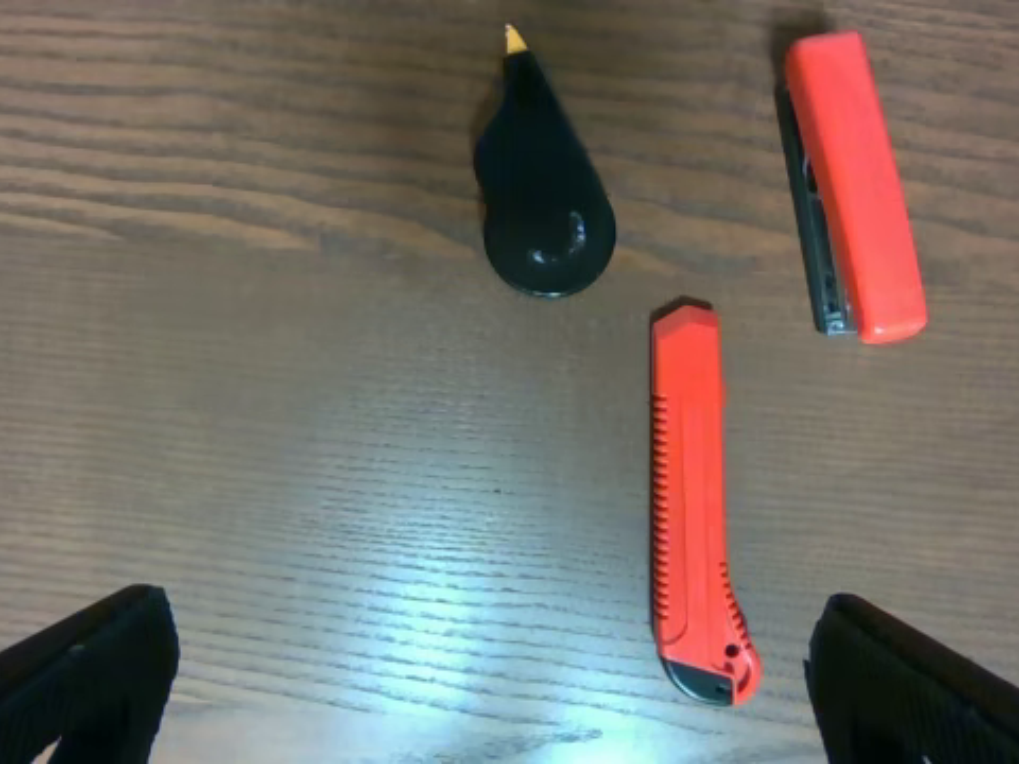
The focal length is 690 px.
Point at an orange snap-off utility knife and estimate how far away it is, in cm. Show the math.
Location: (707, 650)
Opposite edges: (667, 314), (715, 702)
Size in pixels = √((715 - 667)² + (702 - 314)²) = 391 px
Real size ≈ 14.5 cm
Depth = focal length · real size / size in pixels = 690 · 14.5 / 391 = 25.6 cm
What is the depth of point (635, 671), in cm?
27.0
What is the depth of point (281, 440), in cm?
26.7
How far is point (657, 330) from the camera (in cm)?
25.6
